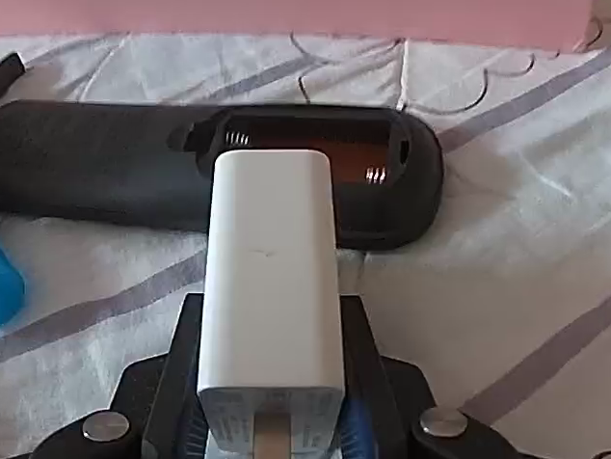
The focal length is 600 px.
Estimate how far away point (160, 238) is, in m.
0.153
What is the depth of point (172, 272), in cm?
14.5
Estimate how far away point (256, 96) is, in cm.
18.8
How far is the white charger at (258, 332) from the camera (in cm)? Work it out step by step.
Physical size ≈ 2.2 cm
Edges: (201, 332), (341, 332)
Apparent size = 341 - 201 = 140 px
Distance from the camera = focal length × physical size / apparent size = 600 × 2.2 / 140 = 9.4 cm
